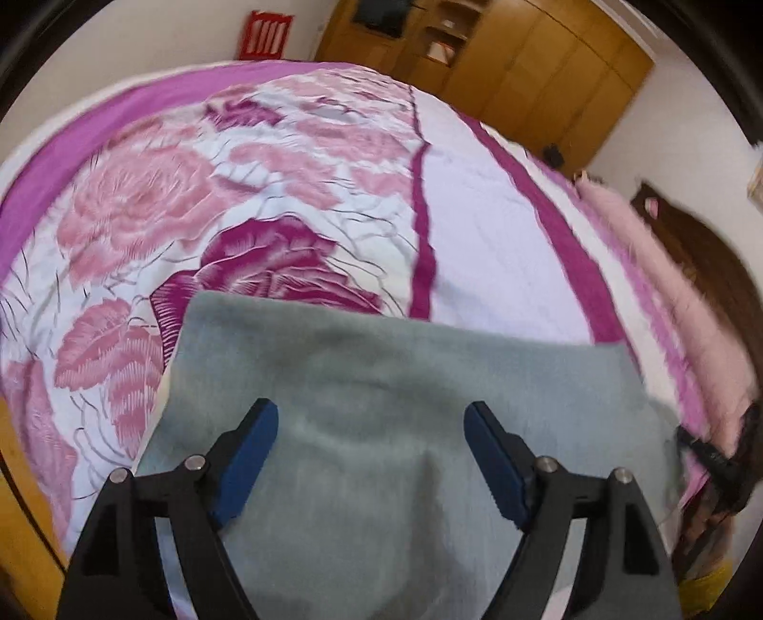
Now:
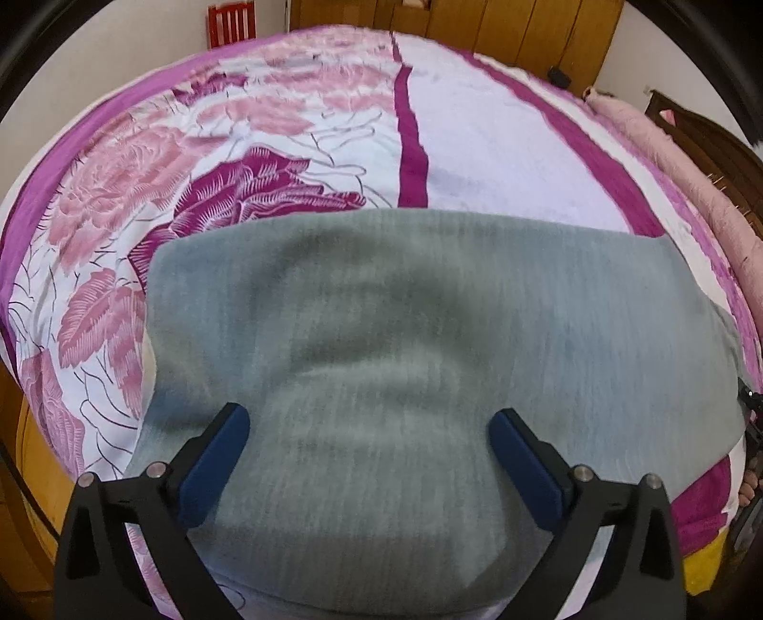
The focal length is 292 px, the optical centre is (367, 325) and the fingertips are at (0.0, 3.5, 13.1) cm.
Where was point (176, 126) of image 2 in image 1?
[205, 154]
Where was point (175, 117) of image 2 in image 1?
[205, 141]
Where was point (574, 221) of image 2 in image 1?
[545, 333]
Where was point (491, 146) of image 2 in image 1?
[488, 253]
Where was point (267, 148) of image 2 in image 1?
[301, 220]
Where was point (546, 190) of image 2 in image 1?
[526, 301]
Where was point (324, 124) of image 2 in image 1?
[350, 204]
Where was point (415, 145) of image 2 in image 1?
[427, 248]
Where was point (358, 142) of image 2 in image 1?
[380, 239]
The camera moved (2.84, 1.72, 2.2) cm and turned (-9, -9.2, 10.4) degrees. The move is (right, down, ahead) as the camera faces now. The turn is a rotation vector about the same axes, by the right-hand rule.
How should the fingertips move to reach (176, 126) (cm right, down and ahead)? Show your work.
In image 1: (205, 154)
Lens distortion: too large to triangulate
Estimated depth: about 15.0 cm
Right of the camera: about -14.8 cm
Down from the camera: about -15.4 cm
From the fingertips = (right, down, depth) - fingertips = (-14.8, -15.4, 15.0) - (0.0, 3.5, 13.1) = (-14.8, -18.9, 1.9) cm
Would the fingertips close on that exact spot? no
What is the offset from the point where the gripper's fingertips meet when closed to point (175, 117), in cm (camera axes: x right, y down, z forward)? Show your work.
In image 1: (205, 141)
Lens distortion: too large to triangulate
Estimated depth: about 15.9 cm
Right of the camera: about -16.2 cm
Down from the camera: about -17.6 cm
From the fingertips = (right, down, depth) - fingertips = (-16.2, -17.6, 15.9) - (0.0, 3.5, 13.1) = (-16.2, -21.1, 2.8) cm
Would the fingertips close on that exact spot? no
